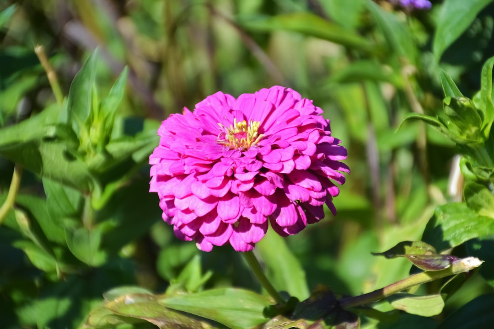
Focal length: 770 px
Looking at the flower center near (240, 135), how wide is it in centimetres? approx. 1.8 cm
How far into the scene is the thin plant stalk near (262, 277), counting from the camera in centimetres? approx. 31.0 cm
